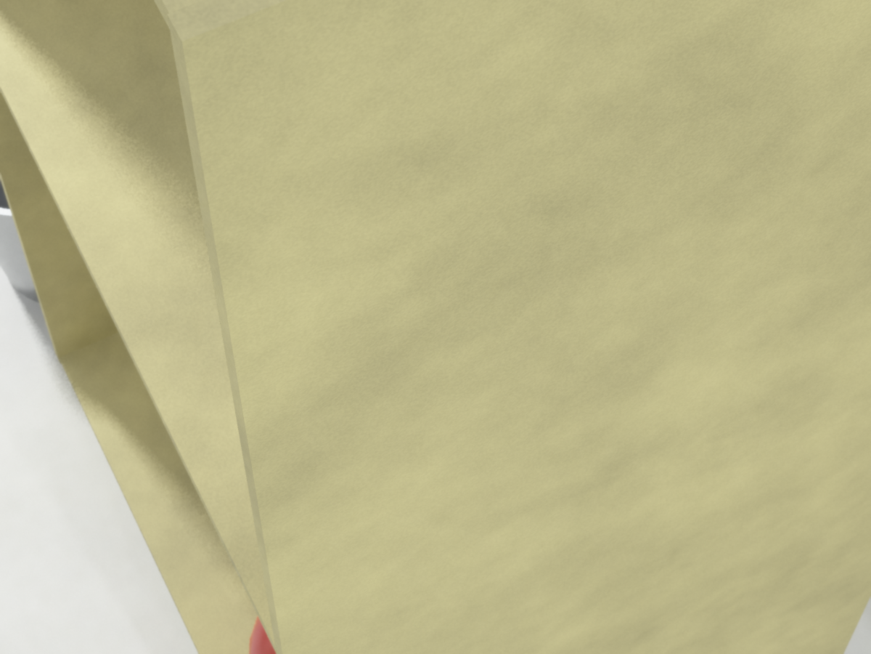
Checking: how far is point (140,144) from my camera right now, in cm?
75.5 cm.
Tell which is farther away: point (77,620) or point (790,118).
Point (77,620).
Q: distance between point (77,620) and point (112,437), in cm?
9.0 cm.
